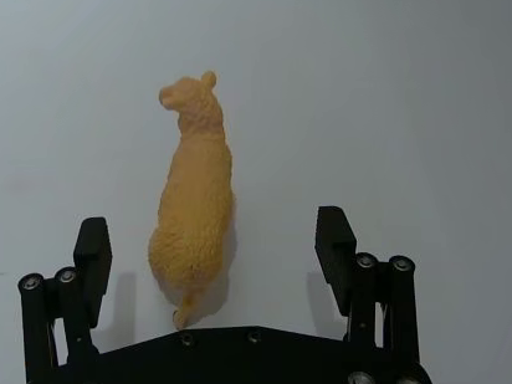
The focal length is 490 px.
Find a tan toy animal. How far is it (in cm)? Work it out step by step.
Pixel: (196, 185)
Edge pixels: (160, 197), (233, 202)
Size in the image = sqrt((233 - 160)**2 + (202 - 197)**2) = 73 px
Physical size ~ 2.7 cm
Depth = focal length * physical size / size in the image = 490 * 2.7 / 73 = 18.1 cm
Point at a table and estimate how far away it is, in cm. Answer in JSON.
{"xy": [426, 73], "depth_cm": 31.2}
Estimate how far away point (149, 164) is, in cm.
24.8
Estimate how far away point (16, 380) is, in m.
0.18
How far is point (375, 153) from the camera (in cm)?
26.6
